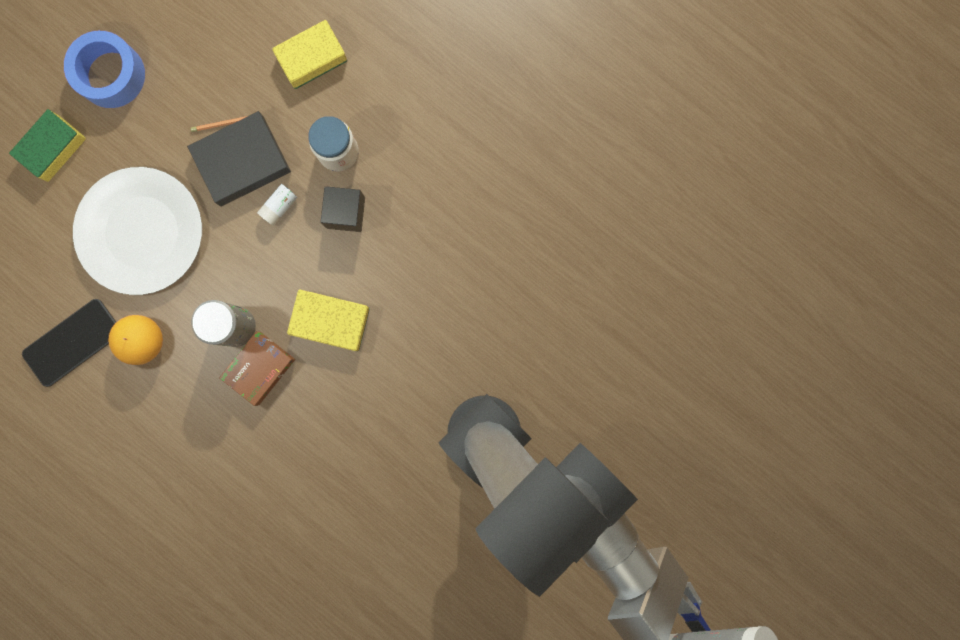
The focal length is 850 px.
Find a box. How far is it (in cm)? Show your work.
Position in the image: (257, 368)
Edge pixels: (238, 392), (276, 344)
Size in the image = √((276 − 238)² + (392 − 344)²) = 61 px
True size ≈ 9.5 cm
Depth = focal length × true size / size in the image = 850 × 9.5 / 61 = 132.4 cm
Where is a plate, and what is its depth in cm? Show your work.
Position in the image: (137, 230)
Edge pixels: (73, 231), (200, 231)
Size in the image = 200 − 73 = 127 px
True size ≈ 20.3 cm
Depth = focal length × true size / size in the image = 850 × 20.3 / 127 = 135.9 cm
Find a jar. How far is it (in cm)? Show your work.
Position in the image: (333, 143)
Edge pixels: (320, 118), (345, 169)
Size in the image = √((345 − 320)² + (169 − 118)²) = 57 px
True size ≈ 8.9 cm
Depth = focal length × true size / size in the image = 850 × 8.9 / 57 = 132.7 cm
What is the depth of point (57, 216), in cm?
138.6
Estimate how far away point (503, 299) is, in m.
1.38
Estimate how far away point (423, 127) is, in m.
1.40
